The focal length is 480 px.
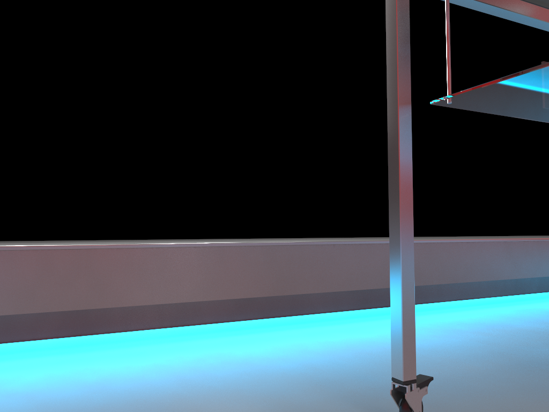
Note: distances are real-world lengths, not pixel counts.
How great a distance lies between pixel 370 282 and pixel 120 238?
1.03 m

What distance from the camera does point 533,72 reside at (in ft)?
1.90

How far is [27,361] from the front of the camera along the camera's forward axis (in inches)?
40.9

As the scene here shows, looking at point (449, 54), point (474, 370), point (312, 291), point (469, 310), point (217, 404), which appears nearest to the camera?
point (449, 54)

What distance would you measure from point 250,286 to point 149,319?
12.7 inches

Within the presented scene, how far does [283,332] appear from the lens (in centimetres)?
133

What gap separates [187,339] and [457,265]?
0.98 metres

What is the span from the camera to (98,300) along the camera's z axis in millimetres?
1139

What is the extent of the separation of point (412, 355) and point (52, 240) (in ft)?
5.13

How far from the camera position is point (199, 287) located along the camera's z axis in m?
1.25

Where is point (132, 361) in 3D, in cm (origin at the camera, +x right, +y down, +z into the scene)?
(-31, 34, 104)

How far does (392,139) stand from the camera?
686 mm

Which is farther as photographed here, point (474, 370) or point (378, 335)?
point (378, 335)

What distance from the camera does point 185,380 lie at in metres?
0.91

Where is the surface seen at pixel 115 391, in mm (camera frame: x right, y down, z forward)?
(-282, 329, 843)

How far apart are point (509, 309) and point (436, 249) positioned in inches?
14.5

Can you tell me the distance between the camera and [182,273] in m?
1.23

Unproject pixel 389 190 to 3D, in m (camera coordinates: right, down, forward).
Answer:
(0.17, -0.02, 0.69)

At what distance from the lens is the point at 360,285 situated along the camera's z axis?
1.48m

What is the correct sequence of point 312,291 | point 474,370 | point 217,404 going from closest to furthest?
point 217,404, point 474,370, point 312,291

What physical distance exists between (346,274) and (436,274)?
0.37 m

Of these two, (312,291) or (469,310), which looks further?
(469,310)

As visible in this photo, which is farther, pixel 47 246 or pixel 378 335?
pixel 378 335
